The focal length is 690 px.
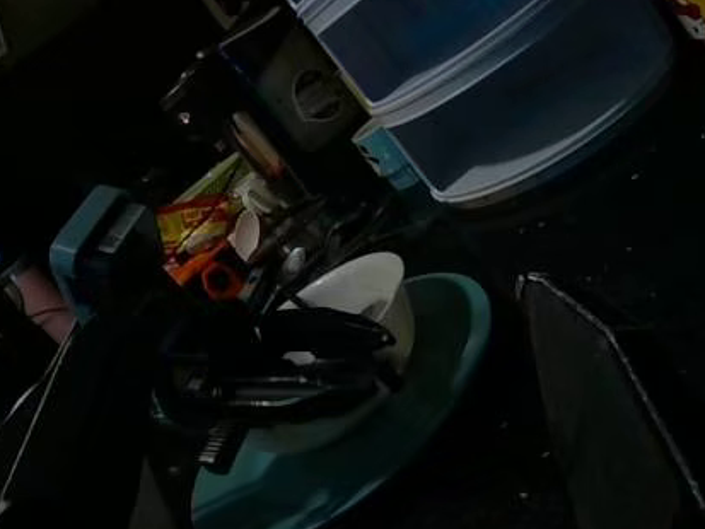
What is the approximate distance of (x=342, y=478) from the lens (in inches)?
13.99

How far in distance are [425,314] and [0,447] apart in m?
0.374

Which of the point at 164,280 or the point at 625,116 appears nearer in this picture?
the point at 164,280

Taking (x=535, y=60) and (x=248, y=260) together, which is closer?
(x=535, y=60)

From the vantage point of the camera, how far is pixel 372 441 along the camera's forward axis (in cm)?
36.7

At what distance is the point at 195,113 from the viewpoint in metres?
0.804

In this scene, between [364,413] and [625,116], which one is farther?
[625,116]

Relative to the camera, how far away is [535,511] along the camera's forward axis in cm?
29.3

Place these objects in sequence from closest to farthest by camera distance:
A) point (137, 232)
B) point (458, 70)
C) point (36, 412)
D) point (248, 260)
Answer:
point (36, 412) → point (137, 232) → point (458, 70) → point (248, 260)

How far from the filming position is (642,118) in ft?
1.733

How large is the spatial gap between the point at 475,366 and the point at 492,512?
0.074m

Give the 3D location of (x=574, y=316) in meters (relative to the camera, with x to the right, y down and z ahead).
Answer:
(0.029, 0.007, 0.096)

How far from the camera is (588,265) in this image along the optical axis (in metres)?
0.410

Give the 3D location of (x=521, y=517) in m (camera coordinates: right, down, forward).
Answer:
(0.067, 0.100, 0.295)

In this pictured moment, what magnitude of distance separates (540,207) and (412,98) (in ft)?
0.419

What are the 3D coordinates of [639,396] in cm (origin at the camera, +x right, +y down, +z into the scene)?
(3.1, 1.4, 8.0)

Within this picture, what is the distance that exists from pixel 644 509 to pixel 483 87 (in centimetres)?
47.6

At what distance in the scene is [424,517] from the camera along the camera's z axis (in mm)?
328

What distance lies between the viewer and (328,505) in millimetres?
342

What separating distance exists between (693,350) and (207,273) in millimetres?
547

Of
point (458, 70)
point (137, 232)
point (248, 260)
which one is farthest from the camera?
point (248, 260)

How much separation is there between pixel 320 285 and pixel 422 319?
5.05 inches

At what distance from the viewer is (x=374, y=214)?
2.552ft
